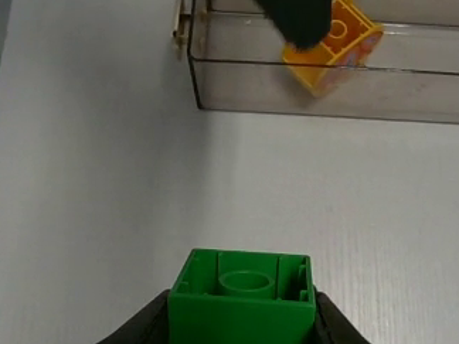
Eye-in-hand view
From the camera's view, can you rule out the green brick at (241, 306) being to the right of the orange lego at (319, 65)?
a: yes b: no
a
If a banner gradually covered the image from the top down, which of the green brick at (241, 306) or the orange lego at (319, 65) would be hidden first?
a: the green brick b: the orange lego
b
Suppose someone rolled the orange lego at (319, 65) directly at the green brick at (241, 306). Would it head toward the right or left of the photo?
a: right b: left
b
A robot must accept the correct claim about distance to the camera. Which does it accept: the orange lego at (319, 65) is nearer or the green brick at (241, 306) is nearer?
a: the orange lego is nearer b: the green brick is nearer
b
